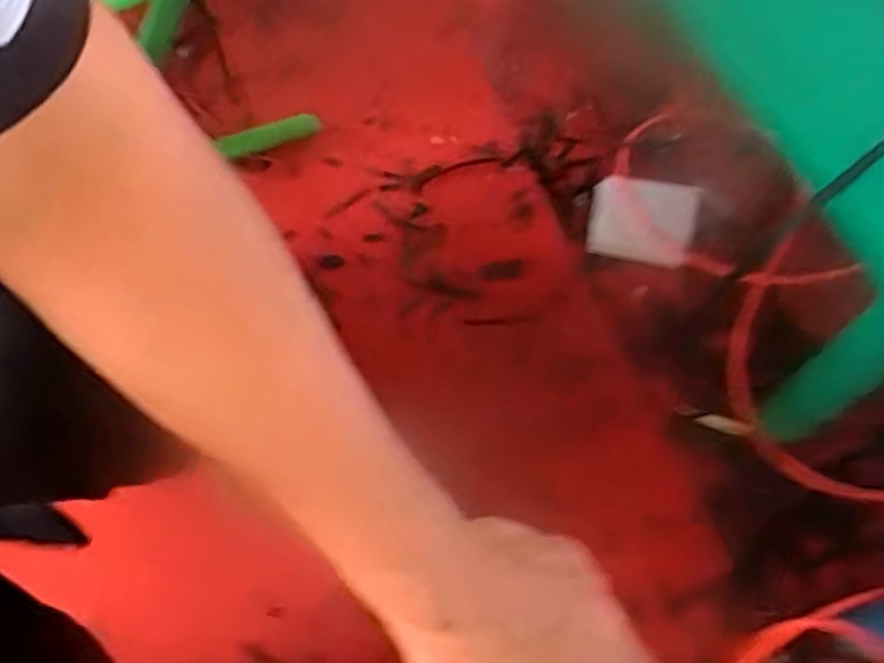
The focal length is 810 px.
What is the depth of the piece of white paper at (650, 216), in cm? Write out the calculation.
Endpoints: (589, 212), (695, 229)
Real size ≈ 13.9 cm
Apparent size = √((695 - 589)² + (229 - 212)²) = 107 px
Distance = focal length · real size / apparent size = 810 · 13.9 / 107 = 105.2 cm
